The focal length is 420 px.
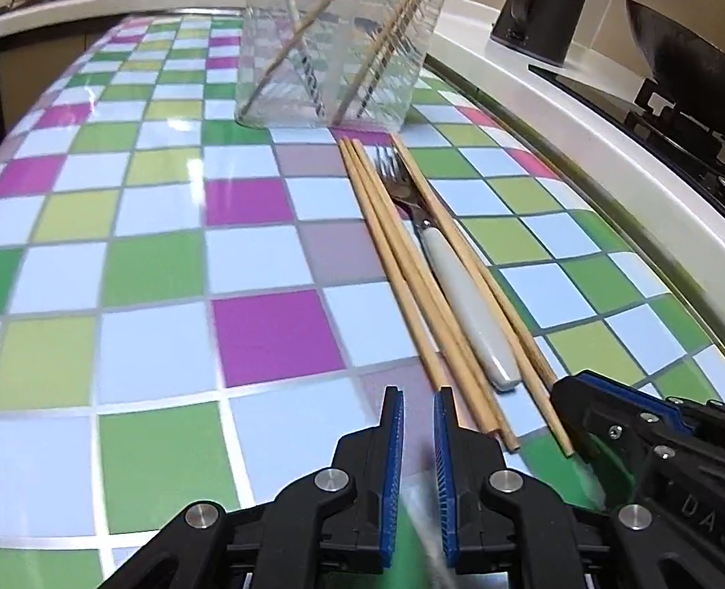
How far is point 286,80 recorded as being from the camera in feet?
0.937

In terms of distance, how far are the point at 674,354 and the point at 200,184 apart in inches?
11.94

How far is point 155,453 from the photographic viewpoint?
0.121m

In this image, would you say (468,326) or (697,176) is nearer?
(468,326)

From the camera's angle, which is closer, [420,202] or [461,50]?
[420,202]

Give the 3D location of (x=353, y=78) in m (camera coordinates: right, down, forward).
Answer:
(-0.011, -0.169, 0.298)

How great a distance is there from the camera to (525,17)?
0.584 m

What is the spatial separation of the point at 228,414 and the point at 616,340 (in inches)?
7.88

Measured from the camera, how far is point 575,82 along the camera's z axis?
51.1 centimetres

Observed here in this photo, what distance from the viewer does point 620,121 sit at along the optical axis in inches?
15.57

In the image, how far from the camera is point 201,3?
23.76 inches

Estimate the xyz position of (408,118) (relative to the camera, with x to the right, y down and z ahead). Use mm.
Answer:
(40, -164, 366)

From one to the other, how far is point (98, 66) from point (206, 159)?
278 millimetres

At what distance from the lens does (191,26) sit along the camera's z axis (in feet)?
1.624

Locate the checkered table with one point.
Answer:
(161,232)

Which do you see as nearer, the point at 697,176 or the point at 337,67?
the point at 337,67

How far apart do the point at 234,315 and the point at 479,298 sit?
0.363 ft

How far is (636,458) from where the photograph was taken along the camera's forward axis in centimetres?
10.5
